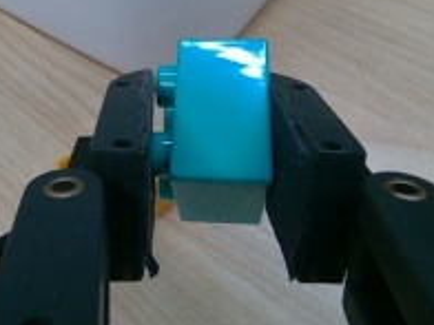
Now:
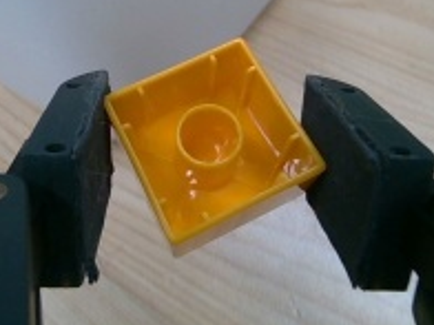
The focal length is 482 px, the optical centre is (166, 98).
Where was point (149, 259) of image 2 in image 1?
hidden
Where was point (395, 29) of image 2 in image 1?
out of view
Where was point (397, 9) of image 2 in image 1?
out of view
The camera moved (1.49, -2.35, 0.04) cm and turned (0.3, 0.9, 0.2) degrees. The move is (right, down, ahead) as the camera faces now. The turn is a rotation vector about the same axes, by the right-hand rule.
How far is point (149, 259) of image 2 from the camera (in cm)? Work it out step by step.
Match in image 1: hidden, so can't triangulate
Depth: about 18.4 cm
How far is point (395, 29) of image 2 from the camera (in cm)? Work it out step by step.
Match in image 1: out of view, so can't triangulate
Depth: about 23.5 cm
